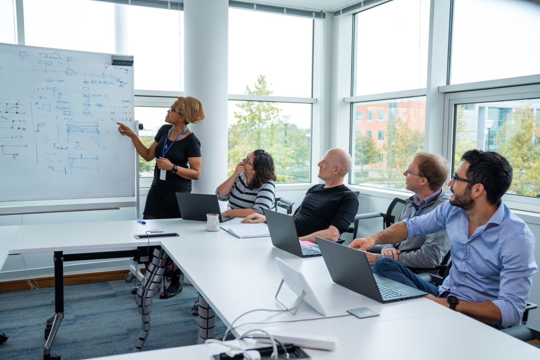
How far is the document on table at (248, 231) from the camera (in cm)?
264.1
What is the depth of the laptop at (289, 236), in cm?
214.8
